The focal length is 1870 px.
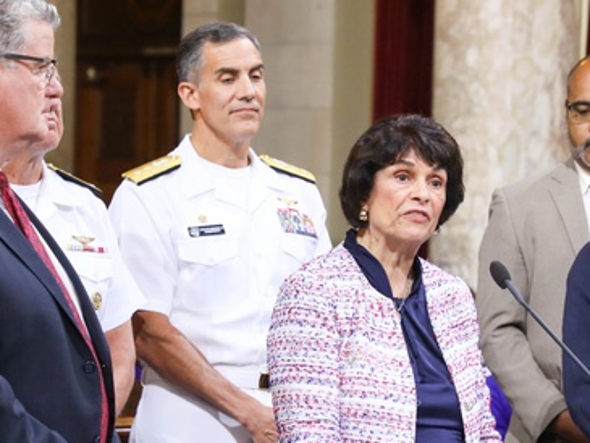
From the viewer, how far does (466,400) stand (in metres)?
3.02

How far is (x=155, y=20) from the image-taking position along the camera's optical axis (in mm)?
9659

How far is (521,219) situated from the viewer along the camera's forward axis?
4.06 m

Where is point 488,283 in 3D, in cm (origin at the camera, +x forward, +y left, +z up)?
(403, -42, -13)

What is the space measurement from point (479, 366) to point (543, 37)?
3252mm

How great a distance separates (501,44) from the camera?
6.11 metres

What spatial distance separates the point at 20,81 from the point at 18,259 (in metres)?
0.25

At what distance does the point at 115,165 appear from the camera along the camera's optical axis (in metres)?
9.73

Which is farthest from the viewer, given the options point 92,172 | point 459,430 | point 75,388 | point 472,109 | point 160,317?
point 92,172

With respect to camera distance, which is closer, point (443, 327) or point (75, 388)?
point (75, 388)

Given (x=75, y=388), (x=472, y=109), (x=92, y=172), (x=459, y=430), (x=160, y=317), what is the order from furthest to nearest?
(x=92, y=172)
(x=472, y=109)
(x=160, y=317)
(x=459, y=430)
(x=75, y=388)

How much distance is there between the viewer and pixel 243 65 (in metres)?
3.76

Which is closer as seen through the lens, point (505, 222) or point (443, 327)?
point (443, 327)

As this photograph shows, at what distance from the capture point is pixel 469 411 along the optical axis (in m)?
3.02

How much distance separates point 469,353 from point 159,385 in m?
0.86

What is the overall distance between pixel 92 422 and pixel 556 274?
166cm

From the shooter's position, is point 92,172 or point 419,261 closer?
point 419,261

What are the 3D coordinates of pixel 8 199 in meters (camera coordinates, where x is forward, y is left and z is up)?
(2.64, 0.40, 0.03)

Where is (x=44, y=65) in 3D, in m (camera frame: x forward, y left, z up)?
(2.62, 0.35, 0.22)

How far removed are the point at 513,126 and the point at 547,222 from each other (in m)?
2.10

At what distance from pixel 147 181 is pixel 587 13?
4.39 meters

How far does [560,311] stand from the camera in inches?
158

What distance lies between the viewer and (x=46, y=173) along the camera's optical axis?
143 inches
